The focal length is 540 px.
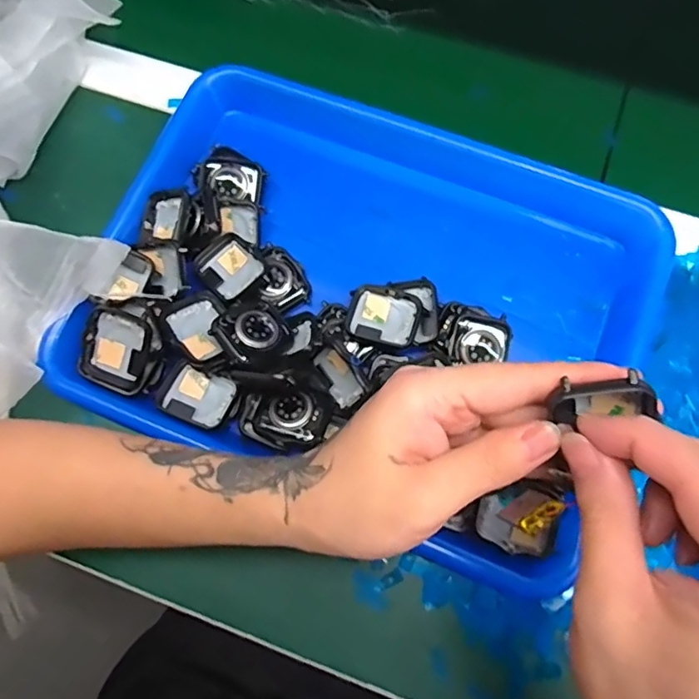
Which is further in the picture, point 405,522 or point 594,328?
point 594,328

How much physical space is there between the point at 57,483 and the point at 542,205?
1.057ft

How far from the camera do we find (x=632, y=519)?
7.31 inches

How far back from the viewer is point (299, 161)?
364 mm

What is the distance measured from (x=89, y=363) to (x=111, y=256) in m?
0.06

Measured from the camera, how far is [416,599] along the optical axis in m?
0.31

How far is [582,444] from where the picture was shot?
19.5cm

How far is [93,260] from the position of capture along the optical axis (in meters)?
0.31

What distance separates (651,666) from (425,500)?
84mm

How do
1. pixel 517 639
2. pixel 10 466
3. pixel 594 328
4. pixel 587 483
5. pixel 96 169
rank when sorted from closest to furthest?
pixel 587 483
pixel 10 466
pixel 517 639
pixel 594 328
pixel 96 169

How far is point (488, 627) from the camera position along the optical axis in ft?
0.99

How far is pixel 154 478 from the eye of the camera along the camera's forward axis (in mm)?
245

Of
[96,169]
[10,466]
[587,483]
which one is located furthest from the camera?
[96,169]

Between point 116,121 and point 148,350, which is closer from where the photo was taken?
point 148,350

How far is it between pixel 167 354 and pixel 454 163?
0.22m

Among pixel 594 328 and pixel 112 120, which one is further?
pixel 112 120

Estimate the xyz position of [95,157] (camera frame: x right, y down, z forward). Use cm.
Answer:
(-18.4, -13.9, 38.9)

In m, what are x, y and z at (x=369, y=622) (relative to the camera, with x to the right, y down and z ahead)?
(0.011, 0.154, 0.302)

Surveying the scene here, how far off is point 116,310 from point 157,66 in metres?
0.27

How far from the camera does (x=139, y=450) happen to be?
253mm

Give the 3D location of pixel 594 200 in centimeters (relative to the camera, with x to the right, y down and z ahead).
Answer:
(15.5, -9.4, 34.0)

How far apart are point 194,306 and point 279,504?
0.498ft

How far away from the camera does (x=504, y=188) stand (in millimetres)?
354
